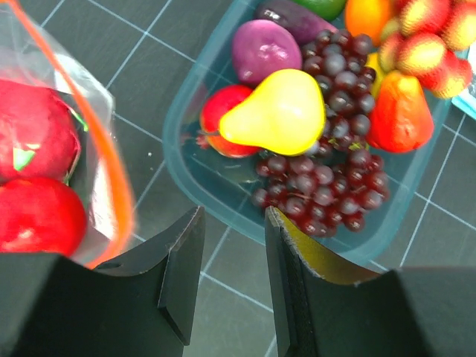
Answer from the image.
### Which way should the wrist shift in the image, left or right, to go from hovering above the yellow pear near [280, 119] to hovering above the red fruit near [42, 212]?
left

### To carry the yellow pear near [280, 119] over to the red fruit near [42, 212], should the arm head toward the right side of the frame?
no

